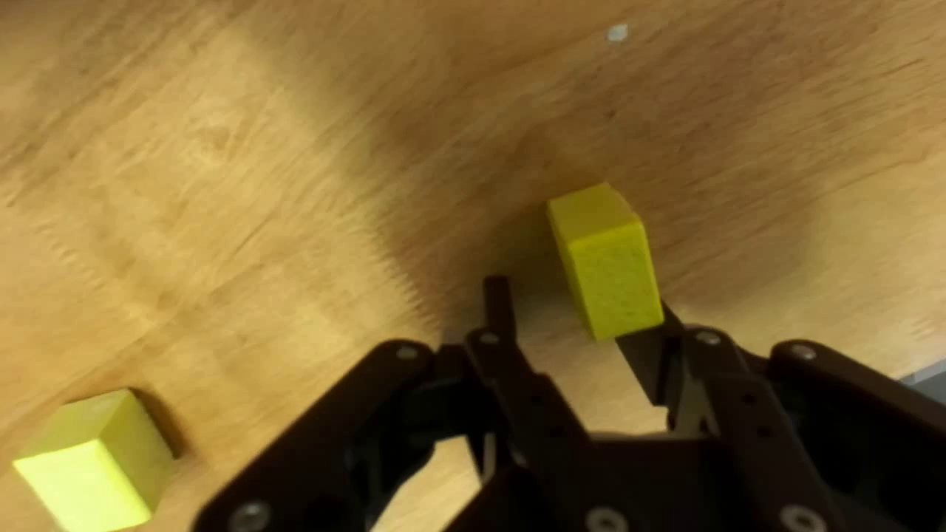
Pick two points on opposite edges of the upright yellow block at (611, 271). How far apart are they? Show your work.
Actual size ≈ 4.1 cm
Edges: (585, 189), (631, 333)
Size in pixels = √((631 − 585)² + (333 − 189)²) = 151 px
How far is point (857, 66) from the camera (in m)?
0.141
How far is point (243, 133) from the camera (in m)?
0.149
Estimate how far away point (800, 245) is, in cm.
16.1
